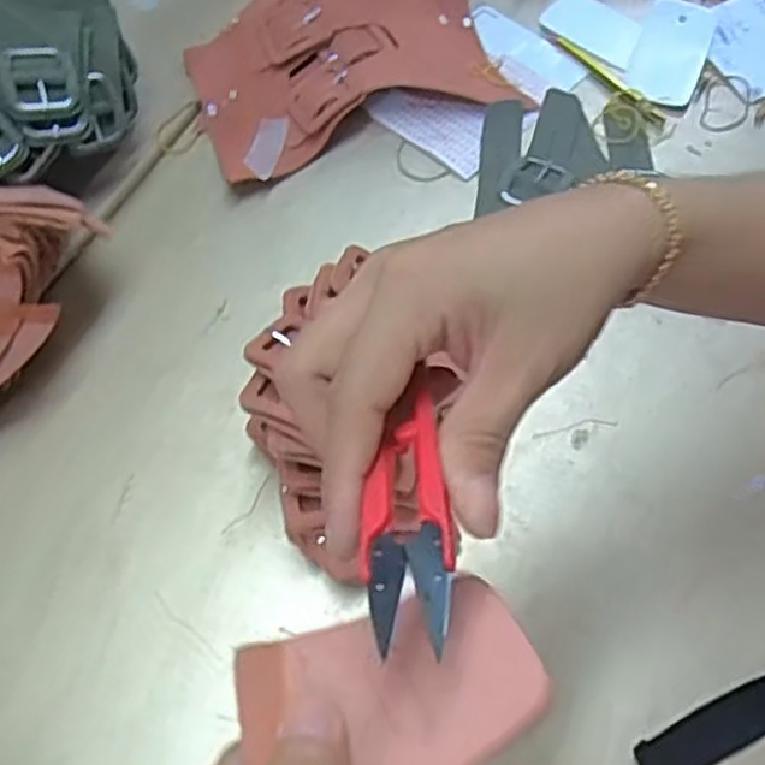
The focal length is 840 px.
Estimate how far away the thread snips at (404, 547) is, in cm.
23.0
